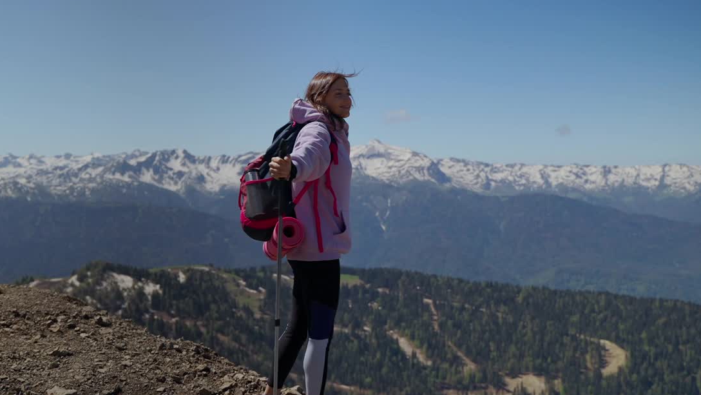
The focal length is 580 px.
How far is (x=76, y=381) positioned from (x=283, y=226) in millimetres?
3844

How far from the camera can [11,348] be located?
8.74 m

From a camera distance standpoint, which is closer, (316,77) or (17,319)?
(316,77)

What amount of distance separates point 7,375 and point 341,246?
505 centimetres

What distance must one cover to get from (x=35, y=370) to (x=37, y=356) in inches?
24.3

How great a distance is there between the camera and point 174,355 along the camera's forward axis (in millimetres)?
9937

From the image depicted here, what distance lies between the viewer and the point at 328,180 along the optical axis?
22.8ft

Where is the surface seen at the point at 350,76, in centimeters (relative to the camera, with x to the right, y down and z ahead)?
(-1, -153, 735)

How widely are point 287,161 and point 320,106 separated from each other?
4.06ft

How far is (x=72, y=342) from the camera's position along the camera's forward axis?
9.41 metres

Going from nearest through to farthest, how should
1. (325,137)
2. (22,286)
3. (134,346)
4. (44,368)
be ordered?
(325,137), (44,368), (134,346), (22,286)

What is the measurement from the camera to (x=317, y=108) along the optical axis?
23.6ft

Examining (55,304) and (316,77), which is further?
(55,304)

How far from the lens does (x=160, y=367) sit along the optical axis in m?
9.14

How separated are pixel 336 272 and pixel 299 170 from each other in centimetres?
151

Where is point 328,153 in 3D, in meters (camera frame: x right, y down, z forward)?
(-0.26, -0.51, 6.72)

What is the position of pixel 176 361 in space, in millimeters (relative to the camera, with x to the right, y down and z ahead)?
(-2960, 2777, 9621)

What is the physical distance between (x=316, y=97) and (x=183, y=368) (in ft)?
16.9

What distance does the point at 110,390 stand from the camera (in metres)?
7.80

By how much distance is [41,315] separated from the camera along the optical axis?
10668 millimetres

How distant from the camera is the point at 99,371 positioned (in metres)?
8.23

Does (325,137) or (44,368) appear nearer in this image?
(325,137)

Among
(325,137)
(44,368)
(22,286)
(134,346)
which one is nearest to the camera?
(325,137)
